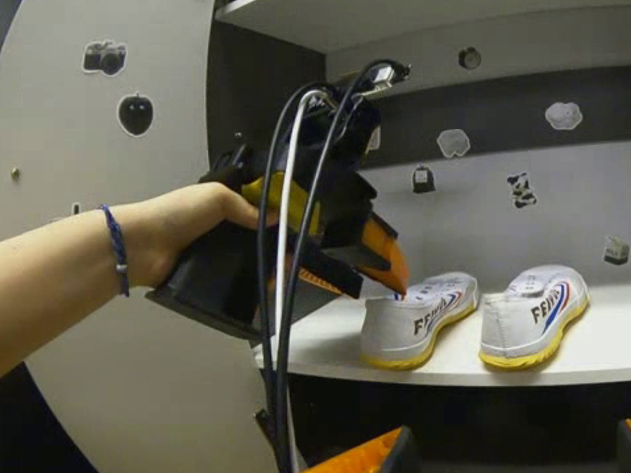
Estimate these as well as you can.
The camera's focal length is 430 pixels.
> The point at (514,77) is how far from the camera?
51.1 cm
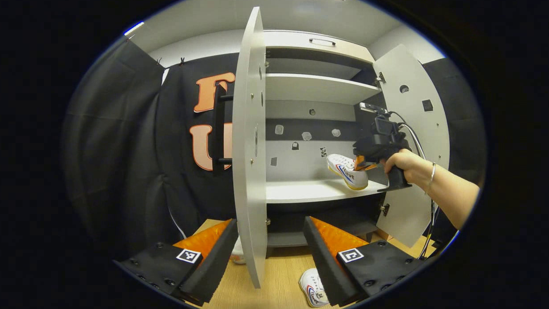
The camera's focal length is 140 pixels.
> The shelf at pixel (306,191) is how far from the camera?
46.2 cm
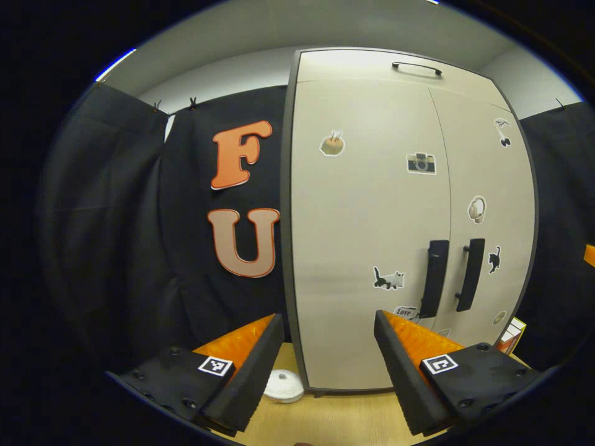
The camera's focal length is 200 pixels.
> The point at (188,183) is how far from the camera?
82.4 cm
